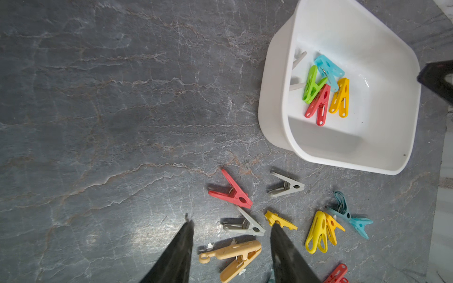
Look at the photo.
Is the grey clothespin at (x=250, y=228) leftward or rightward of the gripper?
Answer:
right
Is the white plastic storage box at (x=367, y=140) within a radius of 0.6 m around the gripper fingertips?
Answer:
yes
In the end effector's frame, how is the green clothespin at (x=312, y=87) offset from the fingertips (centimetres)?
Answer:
11.4 cm to the right, then 4.9 cm up, then 16.4 cm forward
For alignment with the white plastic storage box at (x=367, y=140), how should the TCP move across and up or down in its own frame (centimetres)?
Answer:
23.3 cm to the right, then 3.4 cm down
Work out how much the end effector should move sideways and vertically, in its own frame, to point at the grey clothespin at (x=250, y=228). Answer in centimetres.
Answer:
2.5 cm to the right, then 8.9 cm down
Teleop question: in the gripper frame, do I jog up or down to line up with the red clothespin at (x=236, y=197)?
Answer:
down
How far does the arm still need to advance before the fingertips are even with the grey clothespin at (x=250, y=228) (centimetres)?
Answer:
~6.4 cm
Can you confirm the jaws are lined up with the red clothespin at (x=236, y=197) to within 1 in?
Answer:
no
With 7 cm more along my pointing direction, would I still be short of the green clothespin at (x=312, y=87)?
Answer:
yes
